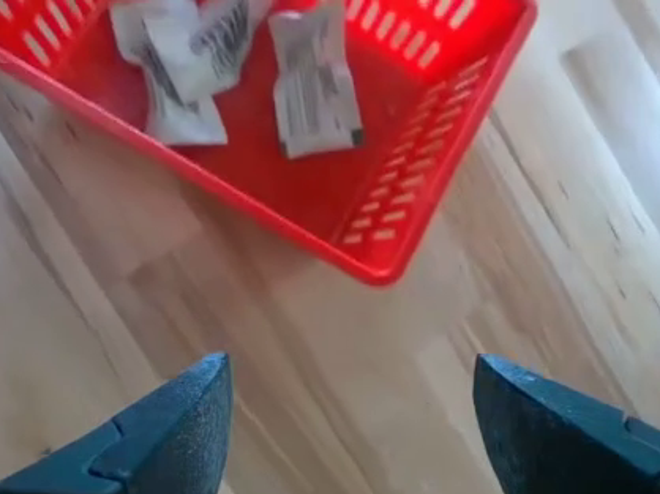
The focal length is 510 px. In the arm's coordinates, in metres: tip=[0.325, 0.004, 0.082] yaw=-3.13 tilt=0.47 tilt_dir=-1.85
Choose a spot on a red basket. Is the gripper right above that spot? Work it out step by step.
Red basket: pixel (351, 199)
Where the gripper would land: (303, 355)
Error right in the picture ~ 0.019 m
Error up in the picture ~ 0.063 m
Picture right, in the arm's axes = (cos(yaw), sin(yaw)) = (cos(-3.13), sin(-3.13)) = (-1.000, -0.012)
Picture up, in the arm's axes = (-sin(yaw), cos(yaw)) = (0.012, -1.000)
Move = error right * picture right + error up * picture up = 0.019 * (-1.000, -0.012) + 0.063 * (0.012, -1.000) = (-0.018, -0.063) m
Target = tip + move = (0.325, 0.004) + (-0.018, -0.063) = (0.307, -0.059) m
Length of the move = sqrt((-0.018)**2 + (-0.063)**2) = 0.066 m
Lined up (within 0.02 m)? 0.066 >= 0.02, so no
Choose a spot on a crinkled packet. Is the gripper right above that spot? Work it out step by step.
Crinkled packet: pixel (182, 123)
Where the gripper would land: (303, 355)
Error right in the picture ~ -0.047 m
Error up in the picture ~ 0.086 m
Picture right, in the arm's axes = (cos(yaw), sin(yaw)) = (cos(-3.13), sin(-3.13)) = (-1.000, -0.012)
Picture up, in the arm's axes = (-sin(yaw), cos(yaw)) = (0.012, -1.000)
Move = error right * picture right + error up * picture up = -0.047 * (-1.000, -0.012) + 0.086 * (0.012, -1.000) = (0.048, -0.085) m
Target = tip + move = (0.325, 0.004) + (0.048, -0.085) = (0.373, -0.081) m
Length of the move = sqrt(0.048**2 + (-0.085)**2) = 0.098 m
Lined up (within 0.02 m)? 0.098 >= 0.02, so no
